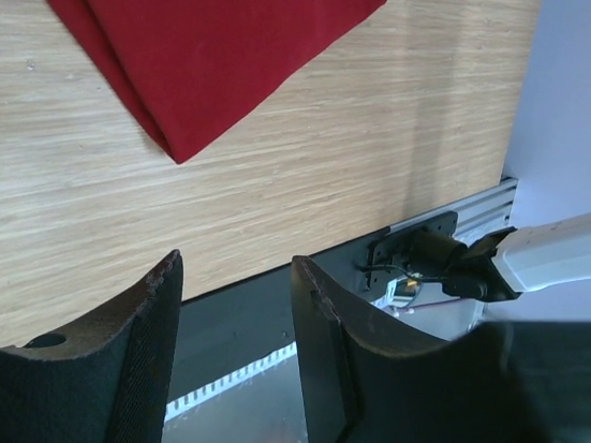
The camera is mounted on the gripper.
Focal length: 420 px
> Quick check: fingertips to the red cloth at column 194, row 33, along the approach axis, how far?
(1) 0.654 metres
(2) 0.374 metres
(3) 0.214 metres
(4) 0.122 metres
3
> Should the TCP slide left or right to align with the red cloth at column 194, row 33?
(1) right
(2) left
2
